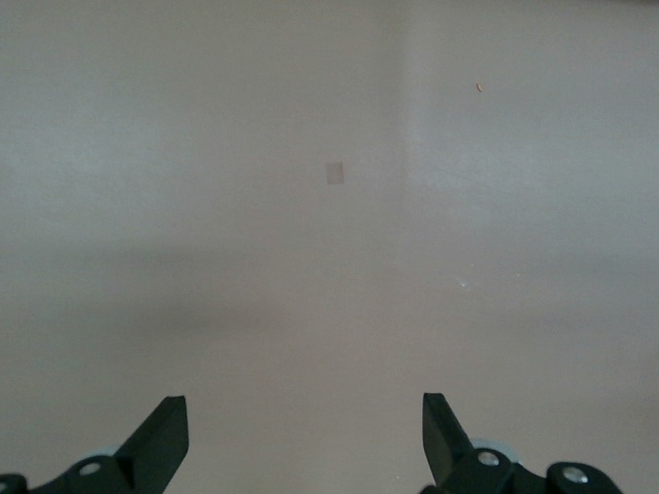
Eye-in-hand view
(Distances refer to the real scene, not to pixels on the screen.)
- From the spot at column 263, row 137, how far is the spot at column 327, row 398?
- around 391 millimetres
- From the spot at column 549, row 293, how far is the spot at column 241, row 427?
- around 502 millimetres
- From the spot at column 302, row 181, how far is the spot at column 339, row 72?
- around 154 millimetres
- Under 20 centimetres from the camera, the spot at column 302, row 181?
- nope
